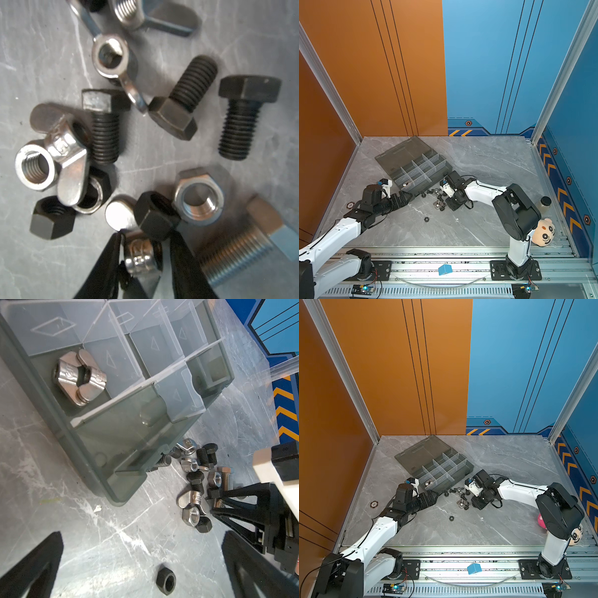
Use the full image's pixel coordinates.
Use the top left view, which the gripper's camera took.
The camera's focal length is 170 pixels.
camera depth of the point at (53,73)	92 mm
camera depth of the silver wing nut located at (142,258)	85 mm
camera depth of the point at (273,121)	84 mm
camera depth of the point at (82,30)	88 mm
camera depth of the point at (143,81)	88 mm
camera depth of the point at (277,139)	85 mm
